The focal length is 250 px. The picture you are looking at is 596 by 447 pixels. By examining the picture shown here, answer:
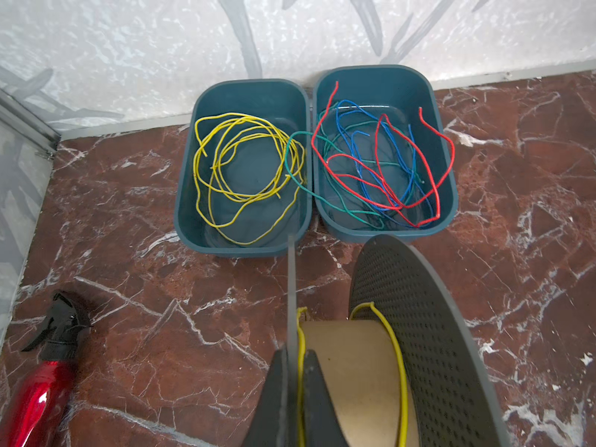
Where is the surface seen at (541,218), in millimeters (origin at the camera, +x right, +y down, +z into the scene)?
(335, -6, 345)

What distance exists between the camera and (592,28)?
41.5cm

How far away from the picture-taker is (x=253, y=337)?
1.015 ft

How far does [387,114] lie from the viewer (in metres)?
0.41

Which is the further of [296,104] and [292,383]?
[296,104]

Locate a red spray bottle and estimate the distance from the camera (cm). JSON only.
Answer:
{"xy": [37, 390], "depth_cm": 26.6}

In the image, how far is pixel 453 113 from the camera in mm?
412

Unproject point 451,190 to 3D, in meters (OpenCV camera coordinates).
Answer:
(0.178, -0.035, 0.293)

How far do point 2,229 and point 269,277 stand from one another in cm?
43.0

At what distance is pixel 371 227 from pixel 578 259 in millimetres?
266

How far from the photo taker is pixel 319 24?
35.9 centimetres

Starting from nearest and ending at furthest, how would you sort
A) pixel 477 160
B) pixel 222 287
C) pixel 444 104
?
pixel 222 287, pixel 477 160, pixel 444 104

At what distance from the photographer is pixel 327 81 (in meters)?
0.36

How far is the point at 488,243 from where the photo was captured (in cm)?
33.7

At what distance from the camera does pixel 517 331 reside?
299 mm

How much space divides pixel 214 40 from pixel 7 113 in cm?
34.0

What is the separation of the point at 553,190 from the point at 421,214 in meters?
0.20
